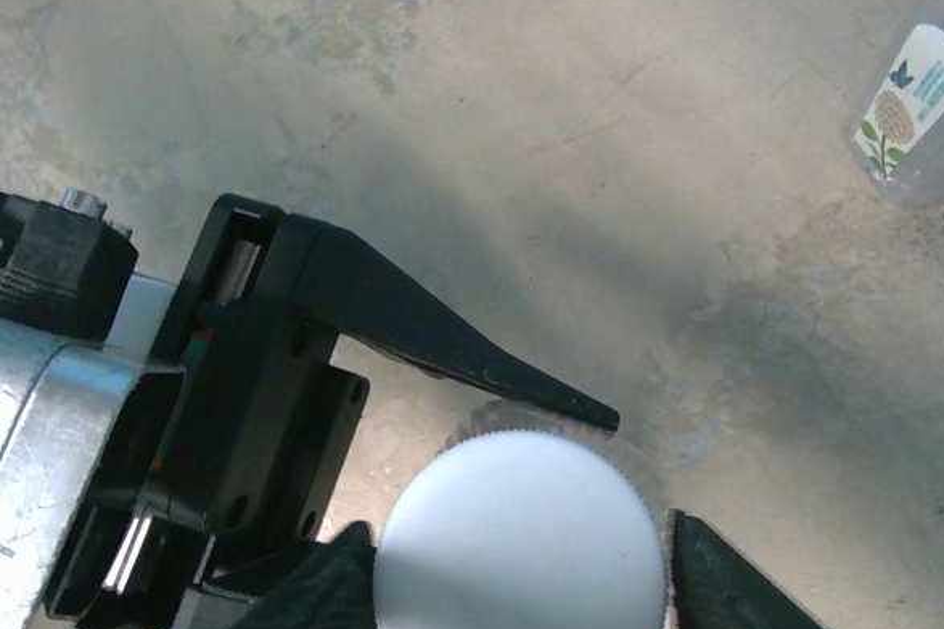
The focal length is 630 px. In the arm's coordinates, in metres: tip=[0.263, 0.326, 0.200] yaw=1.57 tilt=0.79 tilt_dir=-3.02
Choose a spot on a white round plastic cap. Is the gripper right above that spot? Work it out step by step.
White round plastic cap: at (520, 562)
Going straight down, the gripper lands at: (524, 552)
Offset right in the picture: about 0.001 m
Offset up in the picture: about -0.001 m
Picture right, in the arm's axes = (cos(yaw), sin(yaw)) = (cos(1.57), sin(1.57)) = (0.001, 1.000)
Picture up, in the arm's axes = (-sin(yaw), cos(yaw)) = (-1.000, 0.001)
Move = offset right * picture right + offset up * picture up = 0.001 * (0.001, 1.000) + (-0.001) * (-1.000, 0.001) = (0.001, 0.001) m
Goal = tip + move = (0.263, 0.326) + (0.001, 0.001) = (0.264, 0.327) m
Length of the move = sqrt(0.001^2 + 0.001^2) = 0.001 m
Lined up (within 0.02 m)? 0.001 < 0.02, so yes
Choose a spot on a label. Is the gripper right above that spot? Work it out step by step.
Label: at (923, 84)
Going straight down, the gripper lands at: (524, 552)
Offset right in the picture: about 0.140 m
Offset up in the picture: about 0.165 m
Picture right, in the arm's axes = (cos(yaw), sin(yaw)) = (cos(1.57), sin(1.57)) = (0.001, 1.000)
Picture up, in the arm's axes = (-sin(yaw), cos(yaw)) = (-1.000, 0.001)
Move = offset right * picture right + offset up * picture up = 0.140 * (0.001, 1.000) + 0.165 * (-1.000, 0.001) = (-0.165, 0.140) m
Goal = tip + move = (0.263, 0.326) + (-0.165, 0.140) = (0.098, 0.466) m
Length of the move = sqrt((-0.165)^2 + 0.140^2) = 0.216 m
Lined up (within 0.02 m)? 0.216 >= 0.02, so no
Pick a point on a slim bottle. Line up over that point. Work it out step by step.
Slim bottle: at (941, 119)
Going straight down, the gripper lands at: (524, 552)
Offset right in the picture: about 0.147 m
Offset up in the picture: about 0.153 m
Picture right, in the arm's axes = (cos(yaw), sin(yaw)) = (cos(1.57), sin(1.57)) = (0.001, 1.000)
Picture up, in the arm's axes = (-sin(yaw), cos(yaw)) = (-1.000, 0.001)
Move = offset right * picture right + offset up * picture up = 0.147 * (0.001, 1.000) + 0.153 * (-1.000, 0.001) = (-0.153, 0.147) m
Goal = tip + move = (0.263, 0.326) + (-0.153, 0.147) = (0.110, 0.473) m
Length of the move = sqrt((-0.153)^2 + 0.147^2) = 0.212 m
Lined up already (within 0.02 m)? 0.212 >= 0.02, so no
